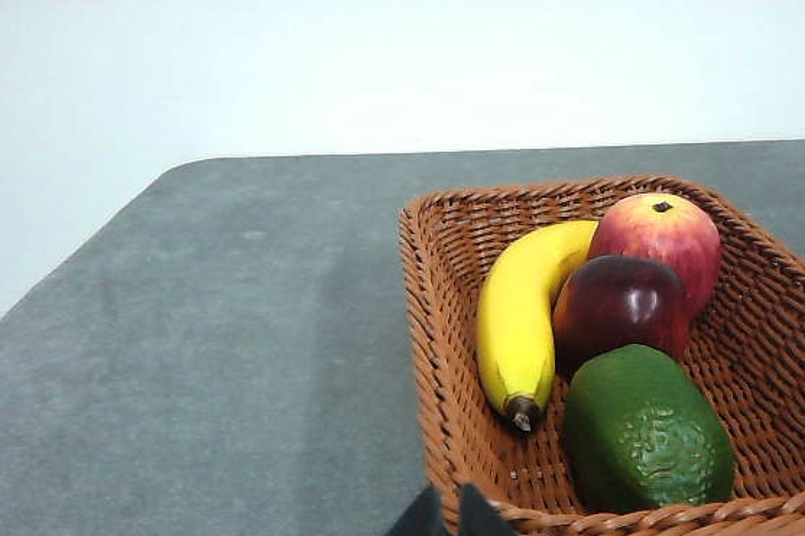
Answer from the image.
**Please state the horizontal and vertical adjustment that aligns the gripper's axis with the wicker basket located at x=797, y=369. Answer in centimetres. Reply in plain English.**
The in-plane displacement from the gripper axis to the wicker basket located at x=797, y=369 amounts to 15.6 centimetres to the right and 4.3 centimetres down.

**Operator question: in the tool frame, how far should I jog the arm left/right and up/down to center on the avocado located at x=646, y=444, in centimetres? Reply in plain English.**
The alignment correction needed for the avocado located at x=646, y=444 in the gripper frame is 6.7 centimetres to the right and 4.0 centimetres down.

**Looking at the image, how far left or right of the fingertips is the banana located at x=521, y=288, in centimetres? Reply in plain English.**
The arm's lateral step to align the jaws with the banana located at x=521, y=288 is 3.6 centimetres to the right.

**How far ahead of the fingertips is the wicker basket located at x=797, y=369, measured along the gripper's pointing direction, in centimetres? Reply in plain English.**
To be level with the wicker basket located at x=797, y=369, the gripper must still advance 17.2 centimetres.

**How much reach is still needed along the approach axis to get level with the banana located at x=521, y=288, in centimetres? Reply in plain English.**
Depth-wise, along the approach, the banana located at x=521, y=288 lies in front of the fingers by 22.4 centimetres.

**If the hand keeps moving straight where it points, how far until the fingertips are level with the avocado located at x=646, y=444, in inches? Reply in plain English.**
The along-axis distance from the fingertips to the avocado located at x=646, y=444 works out to 3.8 inches.

